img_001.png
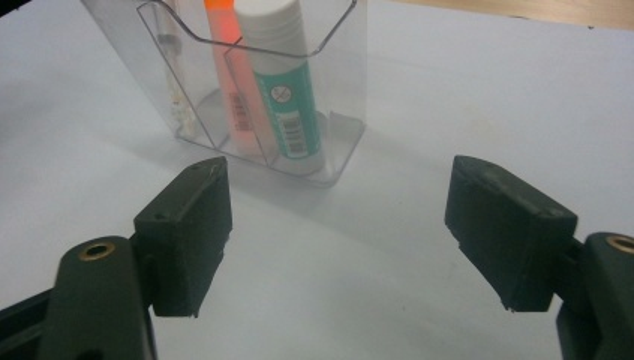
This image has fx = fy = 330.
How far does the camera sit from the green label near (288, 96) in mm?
141
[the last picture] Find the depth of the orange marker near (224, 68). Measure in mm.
145
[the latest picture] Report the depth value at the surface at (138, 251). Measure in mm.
69
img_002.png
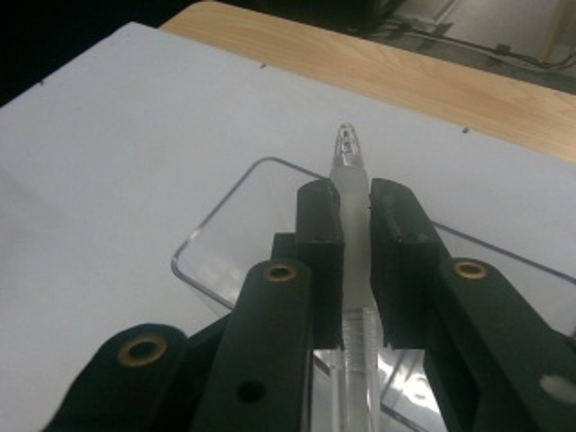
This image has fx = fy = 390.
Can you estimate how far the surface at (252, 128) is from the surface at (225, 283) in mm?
142
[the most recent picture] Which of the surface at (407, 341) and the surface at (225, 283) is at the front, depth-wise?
surface at (407, 341)
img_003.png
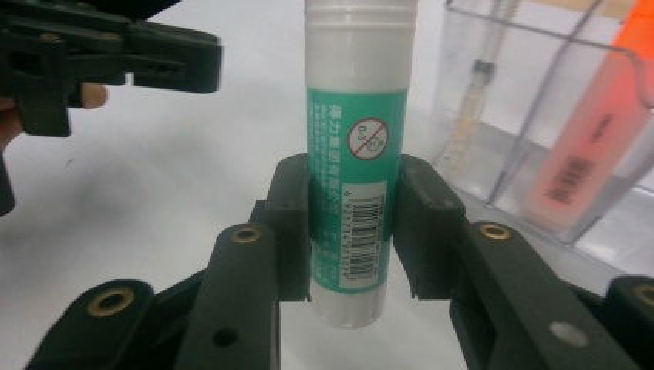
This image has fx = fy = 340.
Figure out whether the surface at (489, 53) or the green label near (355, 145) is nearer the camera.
green label near (355, 145)
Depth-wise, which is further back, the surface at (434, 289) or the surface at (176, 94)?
surface at (176, 94)
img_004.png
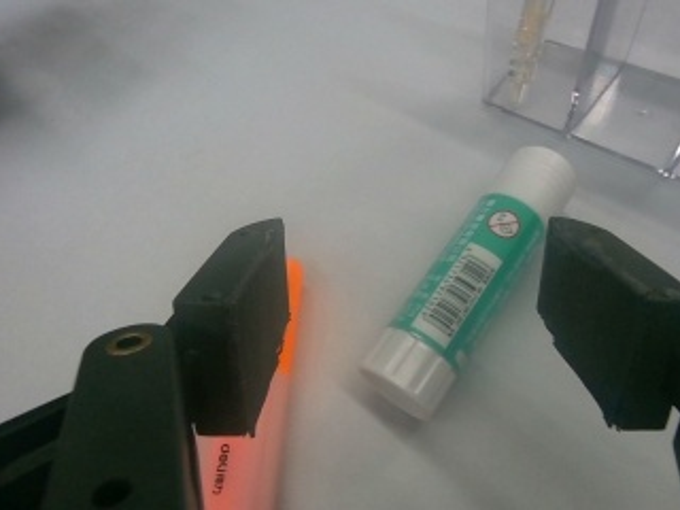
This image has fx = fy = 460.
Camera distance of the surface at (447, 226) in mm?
173
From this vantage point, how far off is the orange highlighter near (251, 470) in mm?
126
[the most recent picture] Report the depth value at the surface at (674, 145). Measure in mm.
170
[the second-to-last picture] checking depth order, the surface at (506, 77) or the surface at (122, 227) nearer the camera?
surface at (506, 77)
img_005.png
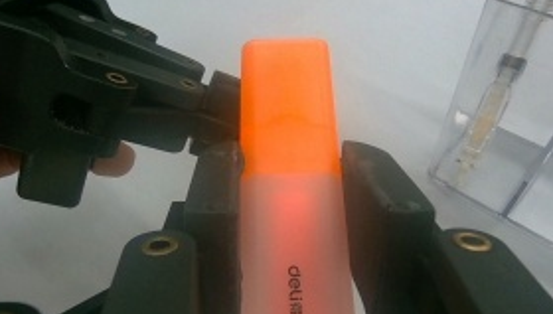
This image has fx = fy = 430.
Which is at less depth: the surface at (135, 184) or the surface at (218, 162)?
surface at (218, 162)
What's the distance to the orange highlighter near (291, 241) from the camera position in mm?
91
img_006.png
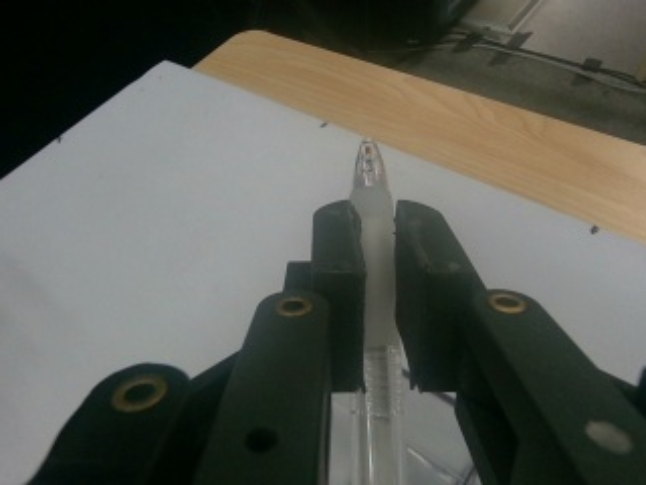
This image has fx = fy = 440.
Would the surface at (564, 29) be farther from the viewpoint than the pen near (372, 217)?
yes
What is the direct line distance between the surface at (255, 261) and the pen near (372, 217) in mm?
186
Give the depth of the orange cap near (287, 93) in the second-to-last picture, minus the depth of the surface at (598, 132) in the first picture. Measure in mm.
-87
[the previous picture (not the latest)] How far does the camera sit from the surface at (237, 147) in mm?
102
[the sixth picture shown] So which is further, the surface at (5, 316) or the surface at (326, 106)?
surface at (326, 106)
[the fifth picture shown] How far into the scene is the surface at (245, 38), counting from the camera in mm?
322
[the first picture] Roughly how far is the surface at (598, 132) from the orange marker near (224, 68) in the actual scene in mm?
215
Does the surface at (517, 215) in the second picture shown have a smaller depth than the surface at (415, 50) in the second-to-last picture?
yes
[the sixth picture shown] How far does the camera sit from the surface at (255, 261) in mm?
279
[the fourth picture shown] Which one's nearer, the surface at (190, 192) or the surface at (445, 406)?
surface at (445, 406)
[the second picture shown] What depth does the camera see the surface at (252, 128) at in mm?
333
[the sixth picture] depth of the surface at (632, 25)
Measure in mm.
1449
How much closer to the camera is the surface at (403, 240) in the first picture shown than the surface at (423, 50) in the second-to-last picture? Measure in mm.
139
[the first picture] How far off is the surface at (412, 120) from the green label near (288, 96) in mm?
106
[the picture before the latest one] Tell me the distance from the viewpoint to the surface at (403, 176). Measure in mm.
87
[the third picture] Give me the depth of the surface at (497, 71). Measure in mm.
126
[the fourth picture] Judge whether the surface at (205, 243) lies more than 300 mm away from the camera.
no
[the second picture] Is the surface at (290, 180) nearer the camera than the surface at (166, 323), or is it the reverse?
surface at (166, 323)
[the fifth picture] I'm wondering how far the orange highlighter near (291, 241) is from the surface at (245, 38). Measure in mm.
255
